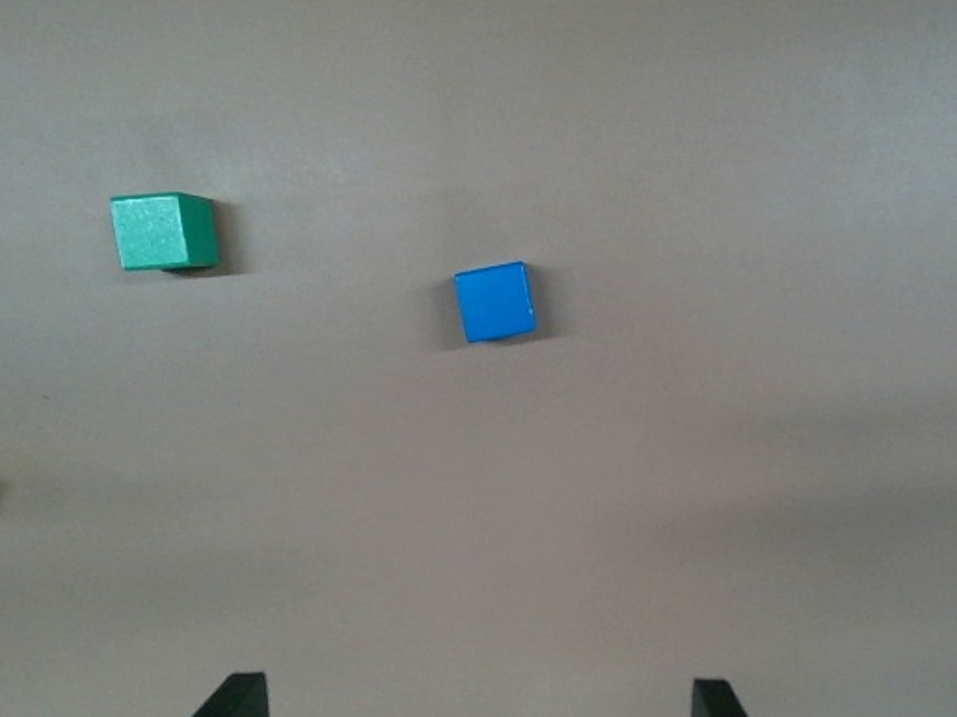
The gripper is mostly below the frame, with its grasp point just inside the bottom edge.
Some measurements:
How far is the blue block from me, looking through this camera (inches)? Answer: 20.0 inches
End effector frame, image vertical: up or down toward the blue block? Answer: Up
